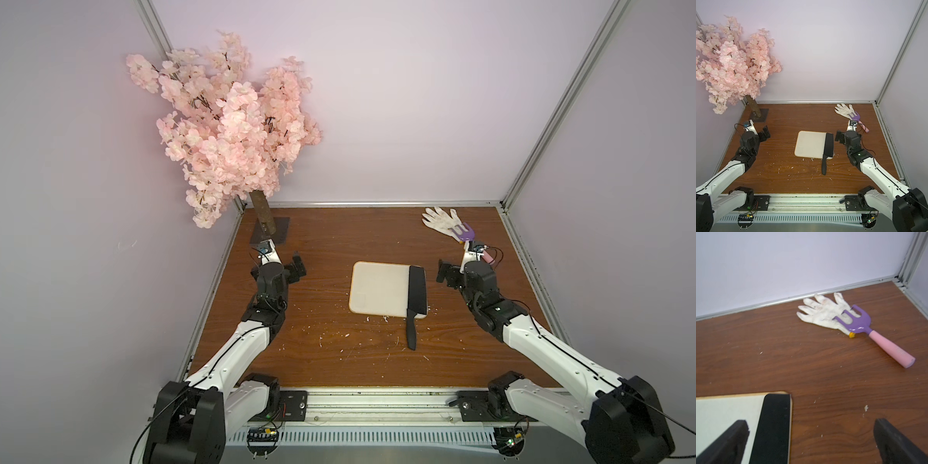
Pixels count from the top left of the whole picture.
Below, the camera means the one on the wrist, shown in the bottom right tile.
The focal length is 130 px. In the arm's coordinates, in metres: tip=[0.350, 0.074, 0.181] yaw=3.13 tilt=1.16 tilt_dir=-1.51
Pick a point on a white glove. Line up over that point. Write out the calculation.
White glove: at (822, 312)
Where the gripper would land: (821, 445)
Offset right in the picture ~ 0.028 m
Offset up in the picture ~ 0.328 m
Picture right, in the arm's axes = (cos(yaw), sin(yaw)) = (cos(3.13), sin(3.13)) = (-1.000, 0.012)
Picture up, in the arm's axes = (-sin(yaw), cos(yaw)) = (-0.012, -1.000)
Move = offset right * picture right + offset up * picture up = 0.028 * (-1.000, 0.012) + 0.328 * (-0.012, -1.000) = (-0.032, -0.328) m
New position = tip + move = (0.350, 0.074) + (-0.032, -0.328) = (0.318, -0.254) m
Length of the move = sqrt((-0.032)**2 + (-0.328)**2) = 0.330 m
Lined up before the move (within 0.02 m)? 0.330 >= 0.02, so no
